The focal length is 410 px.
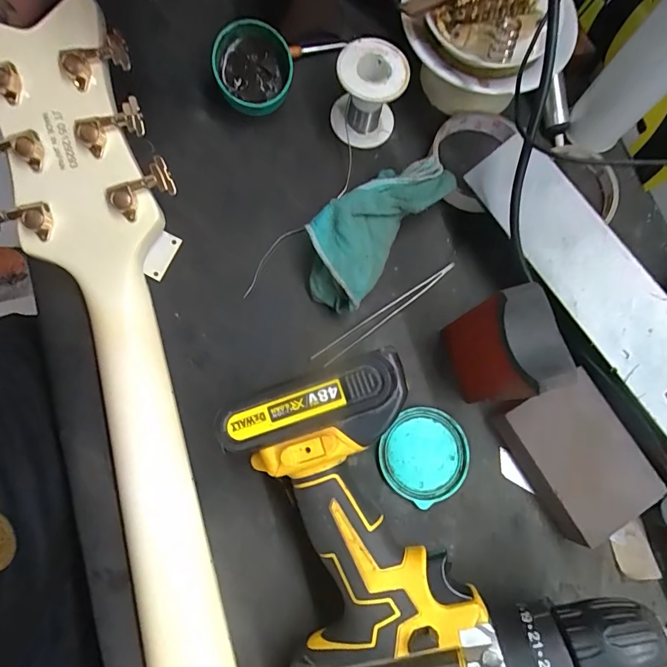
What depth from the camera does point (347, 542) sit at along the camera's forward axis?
22.6cm

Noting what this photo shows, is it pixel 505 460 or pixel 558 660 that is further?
pixel 505 460

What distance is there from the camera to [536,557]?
0.287m

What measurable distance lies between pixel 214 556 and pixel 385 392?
16.7 cm

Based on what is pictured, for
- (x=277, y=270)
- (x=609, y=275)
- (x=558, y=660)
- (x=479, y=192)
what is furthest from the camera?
(x=277, y=270)

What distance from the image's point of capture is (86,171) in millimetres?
284

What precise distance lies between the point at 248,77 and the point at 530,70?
220 millimetres

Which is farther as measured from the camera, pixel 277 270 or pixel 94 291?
pixel 277 270

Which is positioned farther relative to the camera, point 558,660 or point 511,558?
point 511,558

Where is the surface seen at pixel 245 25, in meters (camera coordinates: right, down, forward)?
(-0.068, -0.236, 0.315)

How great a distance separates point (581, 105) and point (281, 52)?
0.246 metres

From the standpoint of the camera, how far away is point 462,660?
20.4 centimetres

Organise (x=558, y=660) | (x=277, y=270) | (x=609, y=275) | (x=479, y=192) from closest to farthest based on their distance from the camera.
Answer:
(x=558, y=660), (x=609, y=275), (x=479, y=192), (x=277, y=270)

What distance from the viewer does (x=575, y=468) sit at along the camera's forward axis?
0.275 metres

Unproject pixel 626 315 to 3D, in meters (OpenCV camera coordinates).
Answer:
(0.190, -0.012, 0.266)

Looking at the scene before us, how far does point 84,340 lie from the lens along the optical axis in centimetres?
32.6

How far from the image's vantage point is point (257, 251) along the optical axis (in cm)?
33.0

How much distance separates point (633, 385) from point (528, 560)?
14.0cm

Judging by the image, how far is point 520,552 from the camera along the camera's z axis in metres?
0.288

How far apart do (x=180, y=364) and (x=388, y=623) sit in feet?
0.692

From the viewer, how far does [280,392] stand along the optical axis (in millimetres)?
220

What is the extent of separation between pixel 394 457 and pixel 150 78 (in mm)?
360

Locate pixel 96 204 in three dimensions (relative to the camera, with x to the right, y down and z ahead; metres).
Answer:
(-0.165, -0.090, 0.285)
